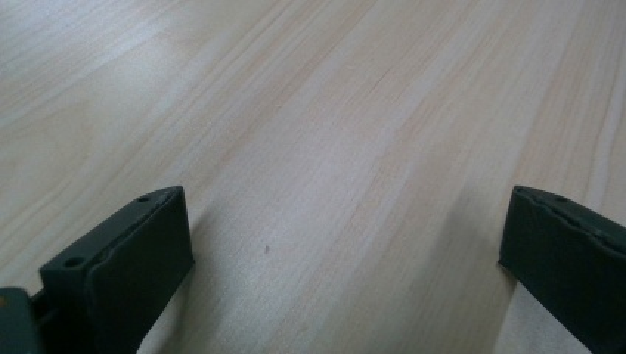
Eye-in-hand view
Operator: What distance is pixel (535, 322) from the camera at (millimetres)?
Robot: 89
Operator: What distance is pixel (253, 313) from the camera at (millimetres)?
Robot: 90
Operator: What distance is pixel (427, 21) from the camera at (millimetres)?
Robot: 146
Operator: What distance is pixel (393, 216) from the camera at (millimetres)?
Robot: 103
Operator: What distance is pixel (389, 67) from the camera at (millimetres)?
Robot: 133
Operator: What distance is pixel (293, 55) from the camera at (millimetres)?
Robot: 136
